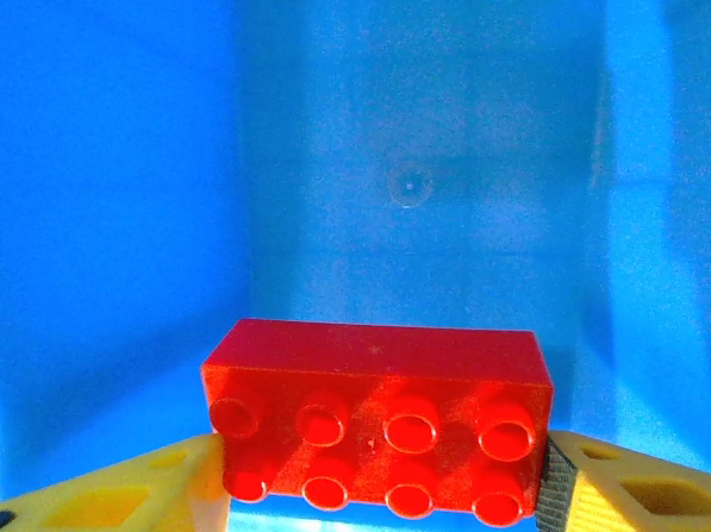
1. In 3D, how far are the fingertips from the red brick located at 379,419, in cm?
about 1.4 cm
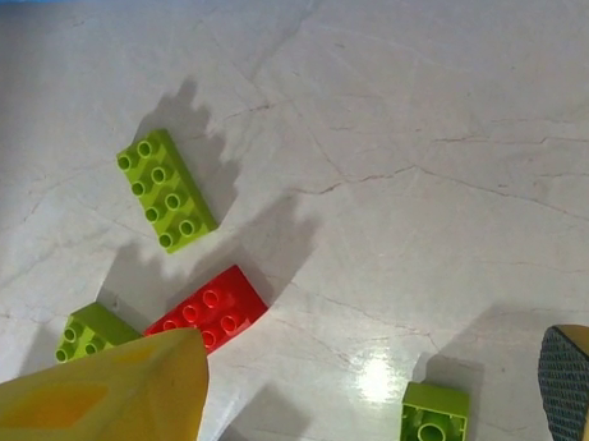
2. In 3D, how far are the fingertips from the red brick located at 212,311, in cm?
about 19.4 cm
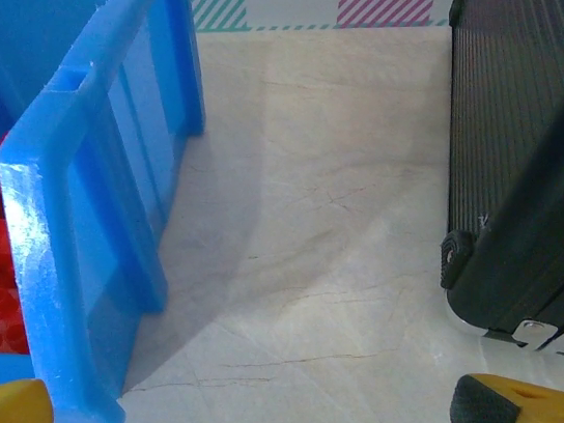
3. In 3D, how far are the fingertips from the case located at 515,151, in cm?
about 11.3 cm
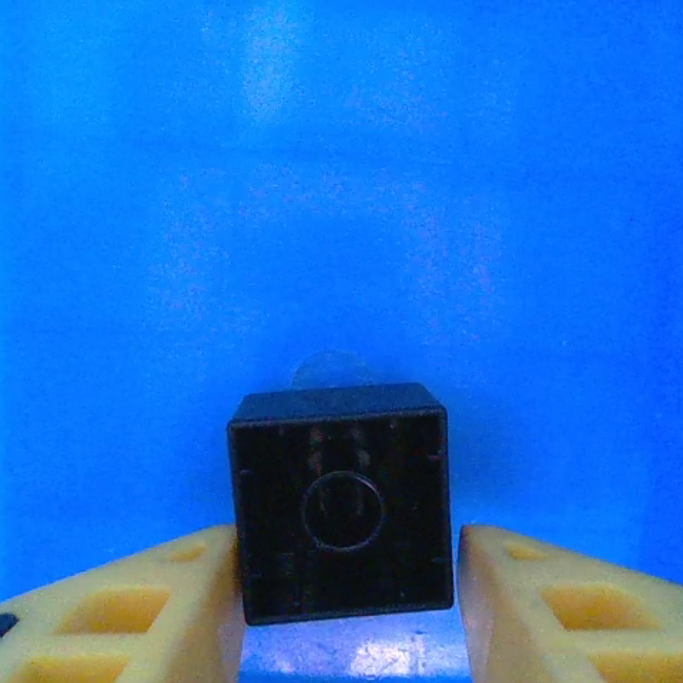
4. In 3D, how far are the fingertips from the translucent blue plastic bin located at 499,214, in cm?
about 6.5 cm
